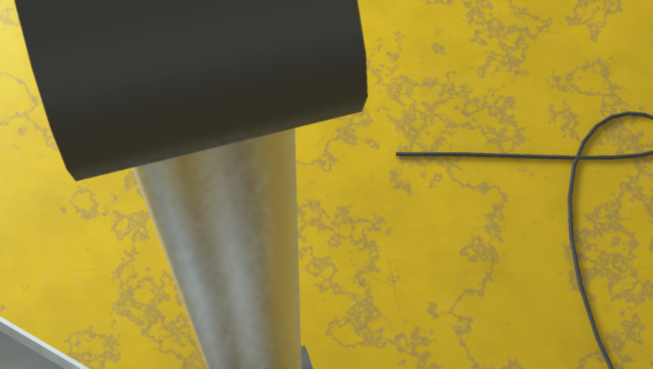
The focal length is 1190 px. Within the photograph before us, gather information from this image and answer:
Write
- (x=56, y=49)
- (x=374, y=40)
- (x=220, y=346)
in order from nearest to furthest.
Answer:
(x=56, y=49), (x=220, y=346), (x=374, y=40)

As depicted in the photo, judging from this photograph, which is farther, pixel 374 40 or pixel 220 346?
pixel 374 40

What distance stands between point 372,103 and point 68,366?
1.088 feet

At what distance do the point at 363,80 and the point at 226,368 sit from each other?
0.986ft

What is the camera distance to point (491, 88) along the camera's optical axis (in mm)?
1013

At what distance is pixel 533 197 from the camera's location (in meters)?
0.97

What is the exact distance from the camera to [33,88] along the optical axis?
1.01m

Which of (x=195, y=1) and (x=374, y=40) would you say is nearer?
(x=195, y=1)

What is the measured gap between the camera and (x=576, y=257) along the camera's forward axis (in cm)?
94.8

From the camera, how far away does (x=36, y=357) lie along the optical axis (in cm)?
91.5

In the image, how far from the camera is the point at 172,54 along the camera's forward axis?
253 millimetres

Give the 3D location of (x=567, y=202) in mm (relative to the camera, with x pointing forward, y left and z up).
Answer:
(969, -197, -15)

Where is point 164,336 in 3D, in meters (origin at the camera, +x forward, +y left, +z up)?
(0.926, 0.126, -0.118)

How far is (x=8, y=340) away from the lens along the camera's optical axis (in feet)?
3.02

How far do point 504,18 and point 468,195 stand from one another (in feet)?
0.57

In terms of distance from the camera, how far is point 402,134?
39.20 inches

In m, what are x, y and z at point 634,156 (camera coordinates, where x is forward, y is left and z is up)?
(0.985, -0.255, 0.023)

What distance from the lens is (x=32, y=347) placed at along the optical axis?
2.961 ft

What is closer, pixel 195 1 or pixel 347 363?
pixel 195 1

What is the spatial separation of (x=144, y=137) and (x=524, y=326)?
0.70 meters

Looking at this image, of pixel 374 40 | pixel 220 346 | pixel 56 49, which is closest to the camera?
pixel 56 49

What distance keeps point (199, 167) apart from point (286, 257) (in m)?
0.12

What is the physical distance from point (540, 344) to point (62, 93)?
0.72 meters
